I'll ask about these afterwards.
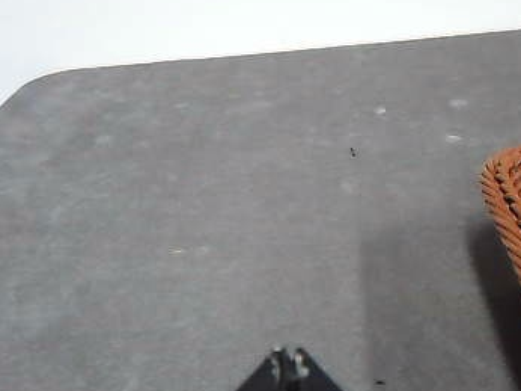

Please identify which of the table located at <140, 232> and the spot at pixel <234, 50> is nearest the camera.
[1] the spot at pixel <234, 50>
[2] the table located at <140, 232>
2
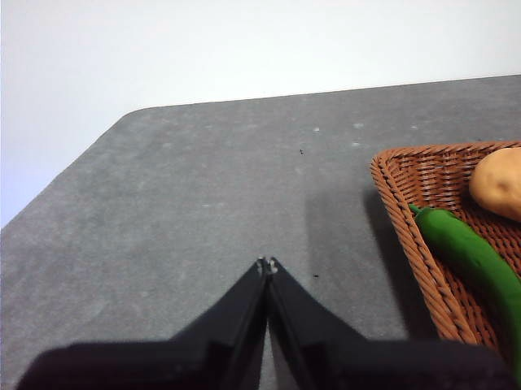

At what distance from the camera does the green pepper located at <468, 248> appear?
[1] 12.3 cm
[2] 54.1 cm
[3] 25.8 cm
3
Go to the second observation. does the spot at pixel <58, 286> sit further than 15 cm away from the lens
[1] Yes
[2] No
1
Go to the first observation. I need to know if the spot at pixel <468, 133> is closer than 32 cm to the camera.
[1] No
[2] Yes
1
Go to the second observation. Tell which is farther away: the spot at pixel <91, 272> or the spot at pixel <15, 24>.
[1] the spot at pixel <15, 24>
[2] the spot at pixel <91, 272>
1
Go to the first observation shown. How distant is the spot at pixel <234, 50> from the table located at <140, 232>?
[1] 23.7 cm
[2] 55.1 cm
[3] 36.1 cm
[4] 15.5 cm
3
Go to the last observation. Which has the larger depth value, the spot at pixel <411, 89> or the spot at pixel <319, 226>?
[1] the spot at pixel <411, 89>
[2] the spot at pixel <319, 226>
1
